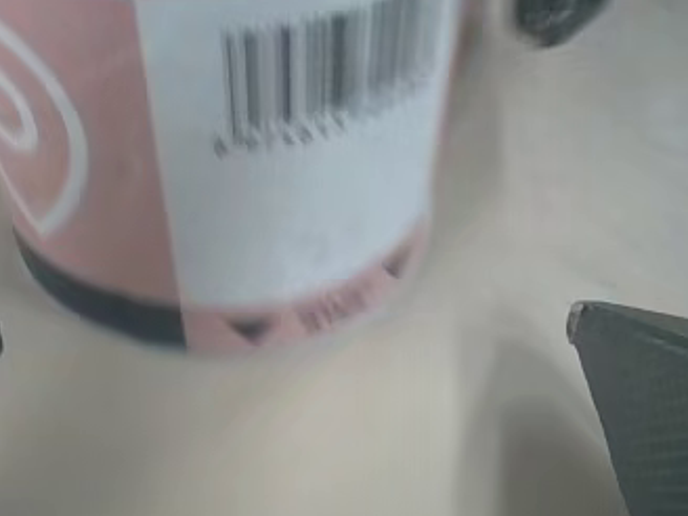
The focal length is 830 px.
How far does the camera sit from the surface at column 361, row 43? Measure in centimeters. Somewhere near 8.5 cm.
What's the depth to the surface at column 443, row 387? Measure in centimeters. Its depth is about 10.6 cm.
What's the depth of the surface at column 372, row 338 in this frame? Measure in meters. Around 0.111 m.
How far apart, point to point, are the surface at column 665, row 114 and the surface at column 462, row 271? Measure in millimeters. Looks like 56 mm.
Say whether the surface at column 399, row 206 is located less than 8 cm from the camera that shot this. No
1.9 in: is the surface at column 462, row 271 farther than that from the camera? Yes
